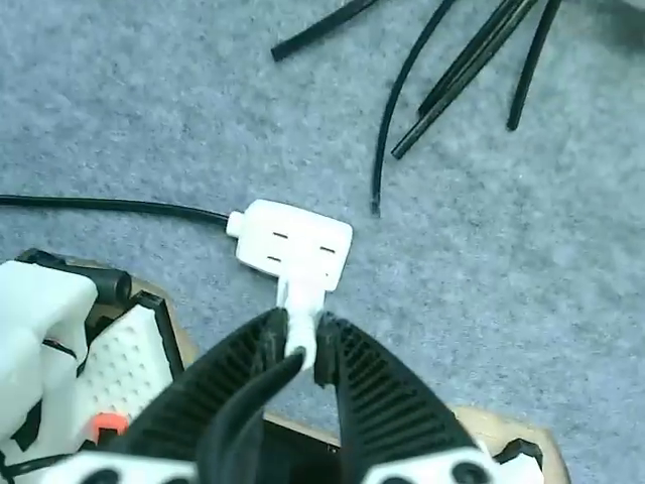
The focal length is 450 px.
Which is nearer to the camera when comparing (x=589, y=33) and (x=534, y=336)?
(x=589, y=33)

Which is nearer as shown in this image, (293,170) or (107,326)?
(293,170)

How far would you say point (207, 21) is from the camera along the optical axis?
0.188 meters

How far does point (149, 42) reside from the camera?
0.631ft

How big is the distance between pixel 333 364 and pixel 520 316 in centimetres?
14.8

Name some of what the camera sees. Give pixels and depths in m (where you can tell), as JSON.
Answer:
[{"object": "grey carpet", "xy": [151, 100], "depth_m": 0.201}, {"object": "black cord", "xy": [112, 205]}, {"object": "white outlet block", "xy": [291, 238], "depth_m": 0.205}]

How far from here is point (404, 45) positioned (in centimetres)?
18.8

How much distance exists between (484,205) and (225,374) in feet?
0.497

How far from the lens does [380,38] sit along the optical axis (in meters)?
0.187

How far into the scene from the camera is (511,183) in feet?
0.672

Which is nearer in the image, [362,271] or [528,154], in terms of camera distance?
[528,154]

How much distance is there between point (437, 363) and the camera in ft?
0.786

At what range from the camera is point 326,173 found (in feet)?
0.686

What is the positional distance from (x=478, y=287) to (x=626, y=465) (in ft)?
0.474

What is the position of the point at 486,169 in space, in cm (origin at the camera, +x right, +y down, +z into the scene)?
(6.8, -3.2, 20.4)

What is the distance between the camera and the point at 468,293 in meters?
0.225

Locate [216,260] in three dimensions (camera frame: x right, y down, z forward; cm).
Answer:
(-5.9, 0.9, 22.7)
